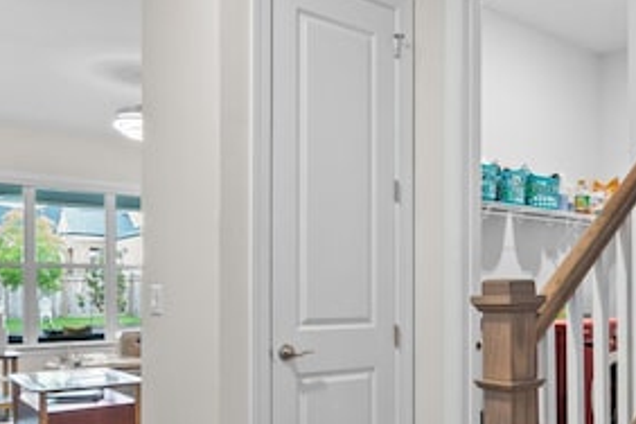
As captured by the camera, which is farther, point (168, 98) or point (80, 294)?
point (80, 294)

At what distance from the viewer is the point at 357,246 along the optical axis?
9.39 feet

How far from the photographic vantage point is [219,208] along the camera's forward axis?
259 centimetres

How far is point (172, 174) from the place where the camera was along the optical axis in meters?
3.00

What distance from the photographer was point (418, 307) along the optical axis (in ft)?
9.65

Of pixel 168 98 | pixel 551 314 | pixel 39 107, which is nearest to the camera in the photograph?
pixel 551 314

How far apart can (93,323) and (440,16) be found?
6702 mm

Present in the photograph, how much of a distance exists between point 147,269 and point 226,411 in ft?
3.00

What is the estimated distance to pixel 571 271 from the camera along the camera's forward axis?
1515 millimetres

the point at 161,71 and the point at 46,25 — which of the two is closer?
the point at 161,71

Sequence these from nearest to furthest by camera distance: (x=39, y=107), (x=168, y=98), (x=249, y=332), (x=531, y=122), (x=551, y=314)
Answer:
(x=551, y=314), (x=249, y=332), (x=168, y=98), (x=531, y=122), (x=39, y=107)

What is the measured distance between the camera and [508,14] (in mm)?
4732

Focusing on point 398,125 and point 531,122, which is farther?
point 531,122

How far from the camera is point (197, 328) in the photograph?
8.82 ft

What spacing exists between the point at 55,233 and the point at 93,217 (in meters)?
0.44

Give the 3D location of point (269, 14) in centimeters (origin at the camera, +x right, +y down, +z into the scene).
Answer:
(-15, -71, 275)

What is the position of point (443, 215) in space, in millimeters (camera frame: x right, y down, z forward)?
(524, 15, 2847)

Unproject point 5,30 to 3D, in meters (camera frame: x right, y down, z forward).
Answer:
(-2.04, -1.19, 5.45)

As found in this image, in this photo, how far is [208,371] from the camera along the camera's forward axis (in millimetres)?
2586

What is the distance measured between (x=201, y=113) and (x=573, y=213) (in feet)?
8.13

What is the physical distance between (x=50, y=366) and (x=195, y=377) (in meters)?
5.40

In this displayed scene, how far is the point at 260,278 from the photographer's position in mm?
2616

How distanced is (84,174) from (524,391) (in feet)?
25.7
